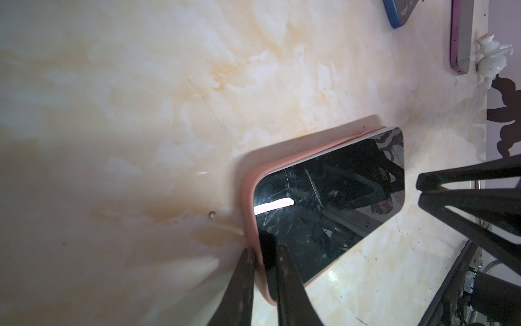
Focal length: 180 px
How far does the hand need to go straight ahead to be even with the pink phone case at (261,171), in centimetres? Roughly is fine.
2
